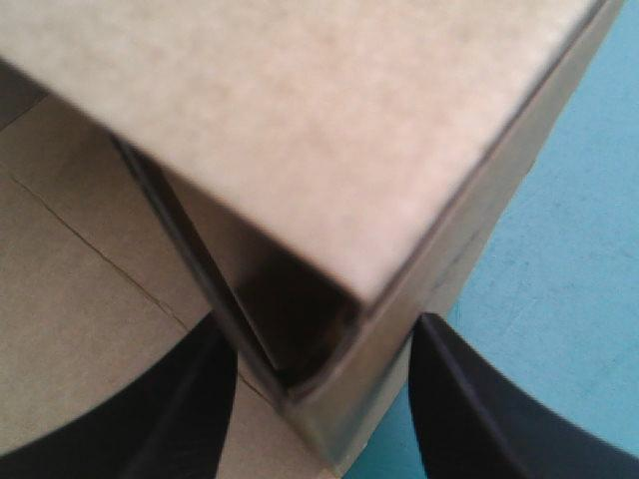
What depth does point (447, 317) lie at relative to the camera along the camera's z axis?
0.790ft

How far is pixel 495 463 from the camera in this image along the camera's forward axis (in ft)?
0.224

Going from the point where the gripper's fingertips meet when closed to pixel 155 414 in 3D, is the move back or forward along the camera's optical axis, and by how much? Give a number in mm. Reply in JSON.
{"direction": "back", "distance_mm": 47}

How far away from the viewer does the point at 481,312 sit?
0.240 meters

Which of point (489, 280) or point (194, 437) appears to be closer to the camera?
point (194, 437)

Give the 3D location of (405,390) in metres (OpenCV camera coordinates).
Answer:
(0.040, 0.080, 0.228)

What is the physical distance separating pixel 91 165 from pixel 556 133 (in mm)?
267

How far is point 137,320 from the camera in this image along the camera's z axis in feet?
0.829

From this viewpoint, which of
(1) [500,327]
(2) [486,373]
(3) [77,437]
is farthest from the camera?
(1) [500,327]

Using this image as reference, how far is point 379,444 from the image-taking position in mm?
221

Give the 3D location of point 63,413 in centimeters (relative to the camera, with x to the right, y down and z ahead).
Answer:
(-12.2, 9.4, 23.7)

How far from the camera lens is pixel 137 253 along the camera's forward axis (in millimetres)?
267

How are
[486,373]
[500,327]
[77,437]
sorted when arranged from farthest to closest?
[500,327] > [486,373] > [77,437]

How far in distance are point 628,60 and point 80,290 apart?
1.093 feet

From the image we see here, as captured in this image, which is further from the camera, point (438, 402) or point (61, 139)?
point (61, 139)

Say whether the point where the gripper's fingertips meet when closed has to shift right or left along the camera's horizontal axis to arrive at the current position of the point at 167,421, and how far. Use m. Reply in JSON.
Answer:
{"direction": "left", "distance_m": 0.023}

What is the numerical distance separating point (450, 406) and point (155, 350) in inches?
7.49

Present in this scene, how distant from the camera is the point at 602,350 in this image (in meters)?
0.229

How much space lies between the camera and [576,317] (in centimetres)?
23.6

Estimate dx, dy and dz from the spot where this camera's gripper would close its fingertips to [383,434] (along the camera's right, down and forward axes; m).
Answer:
(0.028, 0.066, 0.100)

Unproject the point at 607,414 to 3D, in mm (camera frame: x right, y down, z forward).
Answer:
(127, 87, 218)

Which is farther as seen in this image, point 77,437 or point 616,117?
point 616,117

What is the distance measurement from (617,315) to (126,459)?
0.239 m

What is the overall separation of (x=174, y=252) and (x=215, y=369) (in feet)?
0.580

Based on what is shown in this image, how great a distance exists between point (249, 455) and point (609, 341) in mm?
173

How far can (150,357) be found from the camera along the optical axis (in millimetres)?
244

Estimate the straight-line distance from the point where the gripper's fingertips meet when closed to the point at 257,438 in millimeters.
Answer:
128
